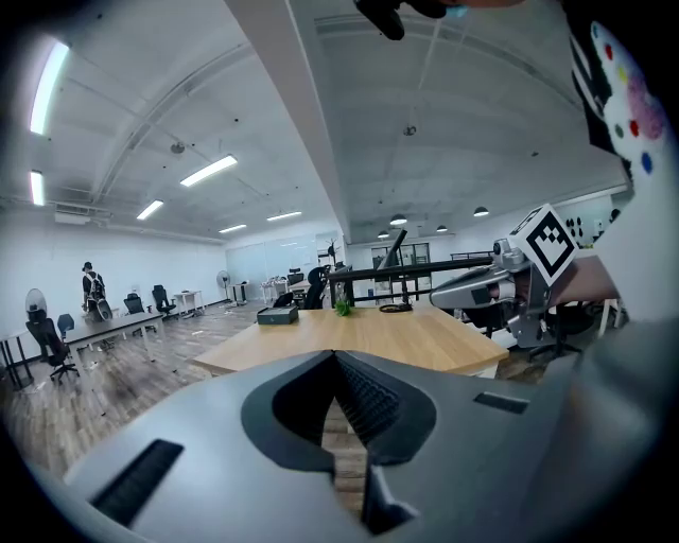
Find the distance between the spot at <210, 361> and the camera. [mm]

It's 521 mm away.

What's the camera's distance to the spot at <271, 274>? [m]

6.373 m from the camera.

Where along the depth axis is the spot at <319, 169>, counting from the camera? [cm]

About 163.3 cm.

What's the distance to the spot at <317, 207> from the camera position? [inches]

Maybe 243.3 in.

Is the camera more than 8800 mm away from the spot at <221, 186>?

No.

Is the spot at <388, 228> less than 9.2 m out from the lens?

Yes.

